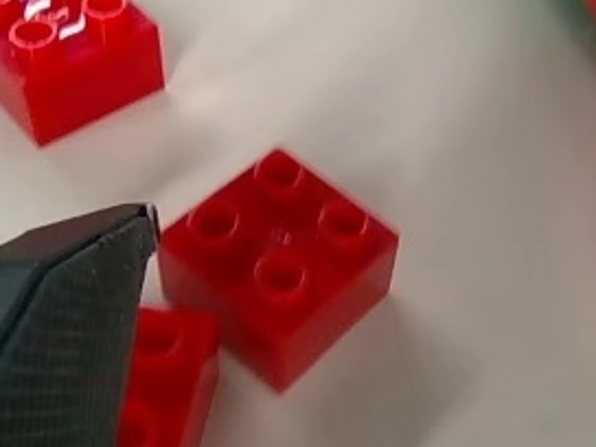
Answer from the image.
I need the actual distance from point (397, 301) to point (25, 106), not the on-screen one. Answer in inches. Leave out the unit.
3.3
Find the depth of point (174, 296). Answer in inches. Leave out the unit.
6.3
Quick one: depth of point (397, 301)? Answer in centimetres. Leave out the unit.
16.9
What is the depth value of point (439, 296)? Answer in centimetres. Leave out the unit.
16.9
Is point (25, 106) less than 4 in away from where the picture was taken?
no
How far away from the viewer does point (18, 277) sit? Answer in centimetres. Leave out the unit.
7.8
